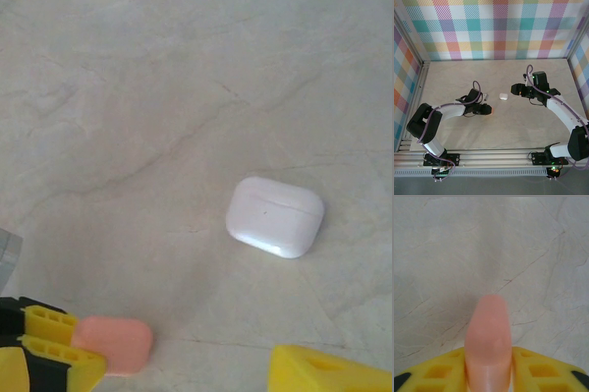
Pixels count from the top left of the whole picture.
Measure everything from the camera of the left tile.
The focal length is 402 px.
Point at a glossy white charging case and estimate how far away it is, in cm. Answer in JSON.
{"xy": [275, 216], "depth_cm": 24.8}
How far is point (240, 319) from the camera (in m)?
0.271
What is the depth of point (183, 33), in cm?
35.5
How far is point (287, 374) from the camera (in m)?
0.081
